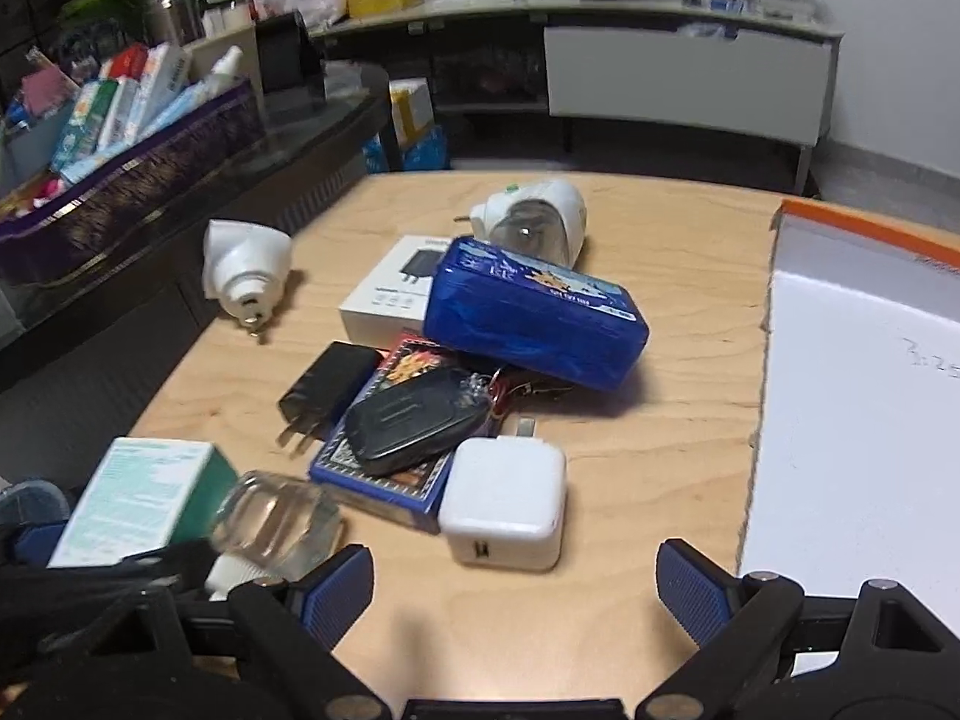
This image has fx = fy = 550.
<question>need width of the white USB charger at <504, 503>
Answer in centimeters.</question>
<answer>Approx. 4.3 cm.</answer>
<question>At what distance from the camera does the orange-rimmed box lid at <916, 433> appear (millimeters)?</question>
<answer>Approx. 214 mm.</answer>
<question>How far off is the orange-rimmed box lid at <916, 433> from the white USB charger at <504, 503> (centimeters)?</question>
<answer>Approx. 20.1 cm.</answer>
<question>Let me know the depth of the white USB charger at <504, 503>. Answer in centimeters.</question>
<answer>Approx. 18.5 cm.</answer>
